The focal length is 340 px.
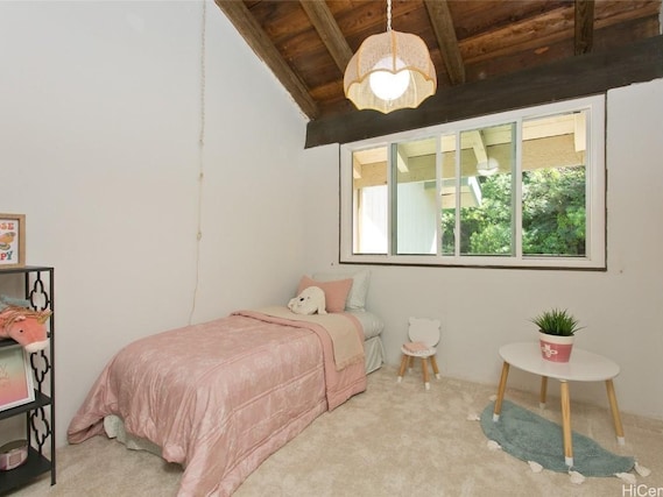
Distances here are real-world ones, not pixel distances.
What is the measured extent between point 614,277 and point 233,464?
2.65 m

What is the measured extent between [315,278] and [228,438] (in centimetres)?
204

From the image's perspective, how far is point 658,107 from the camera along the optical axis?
2152mm

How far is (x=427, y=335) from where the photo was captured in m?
3.00

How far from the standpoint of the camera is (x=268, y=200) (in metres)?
3.44

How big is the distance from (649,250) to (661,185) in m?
0.43

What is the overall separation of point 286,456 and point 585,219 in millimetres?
2592

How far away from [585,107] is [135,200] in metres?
3.27

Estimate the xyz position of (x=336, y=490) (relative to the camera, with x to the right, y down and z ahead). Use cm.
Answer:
(2, 112, 158)

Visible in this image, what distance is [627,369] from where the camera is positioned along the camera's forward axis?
224 centimetres

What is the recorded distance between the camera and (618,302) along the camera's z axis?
227cm

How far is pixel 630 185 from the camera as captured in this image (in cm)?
223

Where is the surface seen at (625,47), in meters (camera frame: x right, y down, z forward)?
(2.01, -1.38, 2.25)

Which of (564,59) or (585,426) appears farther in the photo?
(564,59)

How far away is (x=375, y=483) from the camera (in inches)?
63.9

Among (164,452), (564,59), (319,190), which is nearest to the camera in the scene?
(164,452)

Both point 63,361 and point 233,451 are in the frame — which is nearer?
point 233,451

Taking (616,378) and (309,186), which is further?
(309,186)

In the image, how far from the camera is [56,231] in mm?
2012

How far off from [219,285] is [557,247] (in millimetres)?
2758

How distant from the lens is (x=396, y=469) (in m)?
1.72

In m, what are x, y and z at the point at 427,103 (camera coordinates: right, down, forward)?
(0.87, -1.32, 3.04)

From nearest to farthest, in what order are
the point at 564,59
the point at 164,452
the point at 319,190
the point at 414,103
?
the point at 164,452 → the point at 414,103 → the point at 564,59 → the point at 319,190
